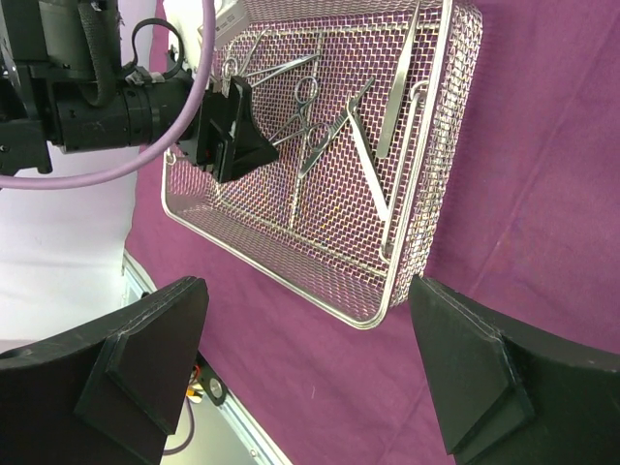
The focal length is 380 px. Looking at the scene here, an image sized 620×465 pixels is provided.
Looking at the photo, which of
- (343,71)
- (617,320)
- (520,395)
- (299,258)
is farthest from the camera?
(299,258)

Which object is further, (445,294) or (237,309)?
(237,309)

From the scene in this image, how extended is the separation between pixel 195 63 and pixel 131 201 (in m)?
0.513

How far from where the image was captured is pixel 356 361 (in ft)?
1.247

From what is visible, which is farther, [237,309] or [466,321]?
[237,309]

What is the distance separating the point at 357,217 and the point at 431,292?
0.236 metres

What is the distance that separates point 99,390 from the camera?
0.075 m

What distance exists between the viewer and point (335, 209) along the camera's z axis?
0.380 metres

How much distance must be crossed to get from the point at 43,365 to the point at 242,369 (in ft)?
1.635

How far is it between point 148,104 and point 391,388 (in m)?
0.326

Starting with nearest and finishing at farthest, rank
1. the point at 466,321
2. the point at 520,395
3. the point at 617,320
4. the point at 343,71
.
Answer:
the point at 520,395
the point at 466,321
the point at 617,320
the point at 343,71

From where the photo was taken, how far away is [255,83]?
0.439 meters

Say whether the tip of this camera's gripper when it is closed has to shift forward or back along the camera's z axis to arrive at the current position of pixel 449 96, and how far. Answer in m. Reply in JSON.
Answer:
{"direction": "forward", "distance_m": 0.099}

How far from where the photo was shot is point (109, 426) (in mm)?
79

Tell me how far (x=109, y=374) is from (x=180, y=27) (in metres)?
0.298

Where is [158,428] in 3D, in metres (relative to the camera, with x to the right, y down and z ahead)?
(-0.041, 0.054, 0.104)

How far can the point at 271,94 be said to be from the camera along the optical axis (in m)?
0.427

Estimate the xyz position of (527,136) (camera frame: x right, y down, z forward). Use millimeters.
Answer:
(148, -64, 254)

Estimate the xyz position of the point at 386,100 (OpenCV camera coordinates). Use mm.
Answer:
(67, -112, 326)

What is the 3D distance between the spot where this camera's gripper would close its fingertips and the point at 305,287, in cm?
19.4

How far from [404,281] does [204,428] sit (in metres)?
0.505

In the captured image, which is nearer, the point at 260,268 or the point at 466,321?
the point at 466,321

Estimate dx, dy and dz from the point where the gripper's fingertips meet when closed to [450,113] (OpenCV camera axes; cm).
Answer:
(10.0, -9.9, 10.9)

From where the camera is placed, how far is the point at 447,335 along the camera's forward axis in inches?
4.32

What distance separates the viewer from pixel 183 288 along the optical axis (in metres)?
0.126

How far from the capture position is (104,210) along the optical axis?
720mm

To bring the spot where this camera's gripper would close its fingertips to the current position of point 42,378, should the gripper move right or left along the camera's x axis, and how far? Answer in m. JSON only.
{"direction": "left", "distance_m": 0.039}
